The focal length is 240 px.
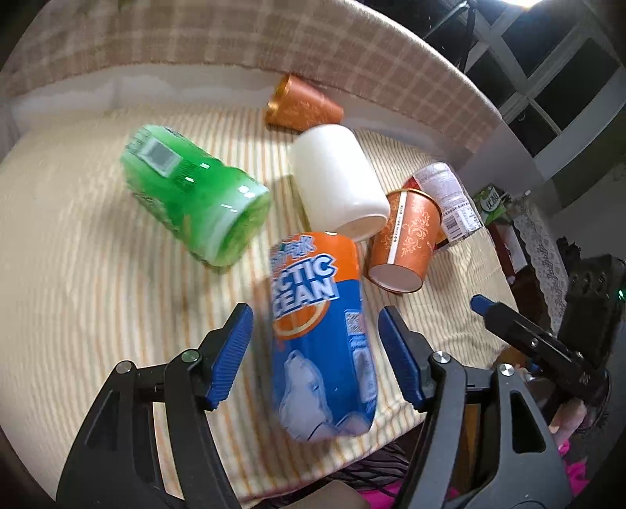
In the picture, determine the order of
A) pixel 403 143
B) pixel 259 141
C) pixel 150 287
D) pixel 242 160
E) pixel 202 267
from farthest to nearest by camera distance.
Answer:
pixel 403 143
pixel 259 141
pixel 242 160
pixel 202 267
pixel 150 287

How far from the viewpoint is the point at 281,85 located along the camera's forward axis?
255 mm

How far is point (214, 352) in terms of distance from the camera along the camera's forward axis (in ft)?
0.254

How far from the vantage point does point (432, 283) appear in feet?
0.892

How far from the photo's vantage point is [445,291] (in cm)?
27.7

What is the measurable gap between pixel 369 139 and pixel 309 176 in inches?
9.13

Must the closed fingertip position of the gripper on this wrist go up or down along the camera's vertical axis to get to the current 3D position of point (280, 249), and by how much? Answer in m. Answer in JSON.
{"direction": "up", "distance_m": 0.034}

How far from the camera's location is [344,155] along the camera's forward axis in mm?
195

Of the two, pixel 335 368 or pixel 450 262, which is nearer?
pixel 335 368

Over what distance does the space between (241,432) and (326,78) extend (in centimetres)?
39.3

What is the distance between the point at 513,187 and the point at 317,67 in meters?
0.965

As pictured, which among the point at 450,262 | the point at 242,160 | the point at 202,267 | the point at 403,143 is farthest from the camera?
the point at 403,143

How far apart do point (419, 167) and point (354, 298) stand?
1.197ft

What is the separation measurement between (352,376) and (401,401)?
12.7 centimetres

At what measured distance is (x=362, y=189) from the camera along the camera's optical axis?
0.184 m

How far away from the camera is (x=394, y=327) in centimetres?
9.6

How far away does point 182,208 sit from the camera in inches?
5.29

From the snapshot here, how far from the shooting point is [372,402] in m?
0.101

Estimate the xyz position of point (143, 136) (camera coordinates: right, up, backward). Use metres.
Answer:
(-0.129, 0.085, -0.134)

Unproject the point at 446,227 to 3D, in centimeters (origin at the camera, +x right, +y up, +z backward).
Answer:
(15.2, 2.4, -24.6)

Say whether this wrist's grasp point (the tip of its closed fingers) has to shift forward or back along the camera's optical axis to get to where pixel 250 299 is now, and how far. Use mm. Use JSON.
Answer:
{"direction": "forward", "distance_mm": 47}

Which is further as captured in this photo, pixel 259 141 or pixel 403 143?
pixel 403 143

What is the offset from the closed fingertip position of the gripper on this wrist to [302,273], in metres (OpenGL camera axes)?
(-0.006, 0.022, 0.000)

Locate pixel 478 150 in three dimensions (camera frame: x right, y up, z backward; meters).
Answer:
(0.435, 0.258, -0.488)

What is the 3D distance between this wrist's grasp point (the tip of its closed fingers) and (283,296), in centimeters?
1.9

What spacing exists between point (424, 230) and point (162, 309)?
0.748 feet

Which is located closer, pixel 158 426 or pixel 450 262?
pixel 158 426
